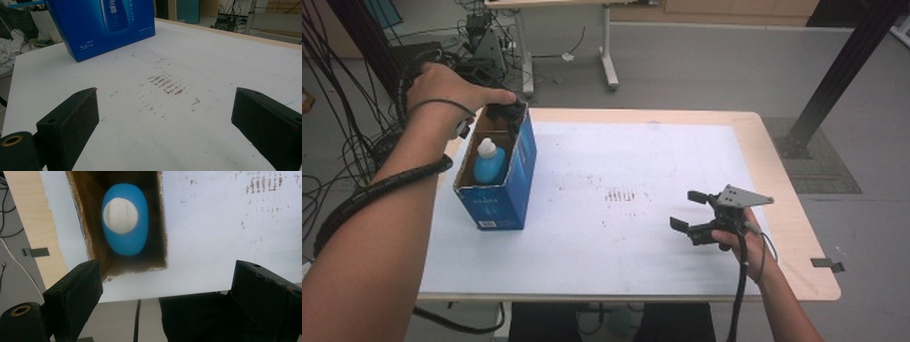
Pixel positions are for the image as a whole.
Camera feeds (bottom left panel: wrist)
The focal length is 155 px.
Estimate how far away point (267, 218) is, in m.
0.349
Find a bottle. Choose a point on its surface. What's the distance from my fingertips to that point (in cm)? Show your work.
Where the fingertips would meet: pixel (164, 267), depth: about 11.4 cm
Bottle: pixel (125, 243), depth: about 18.4 cm
Ahead = object depth - fingertip depth = 18.4 - 11.4 = 7.0 cm
Right of the fingertips: about -4.0 cm
Down from the fingertips: about -2.3 cm
Distance = sqrt(ahead^2 + right^2 + down^2) = sqrt(7.0^2 + (-4.0)^2 + (-2.3)^2) = 8.4 cm
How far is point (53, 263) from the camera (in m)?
0.408
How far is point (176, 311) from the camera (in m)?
0.532
